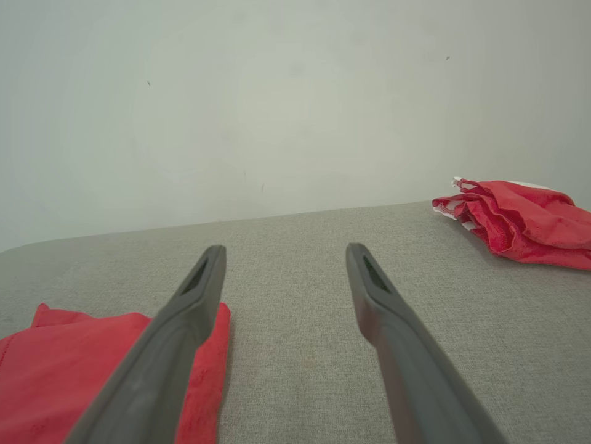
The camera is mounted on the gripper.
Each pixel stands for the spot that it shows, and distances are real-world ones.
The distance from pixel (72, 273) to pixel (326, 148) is 0.483 m.
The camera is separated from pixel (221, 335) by 0.237 m.
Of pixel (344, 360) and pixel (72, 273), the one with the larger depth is pixel (72, 273).
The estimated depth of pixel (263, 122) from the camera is 0.616 m.
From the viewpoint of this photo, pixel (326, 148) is 0.626 m away.
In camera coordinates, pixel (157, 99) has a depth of 0.616 m.
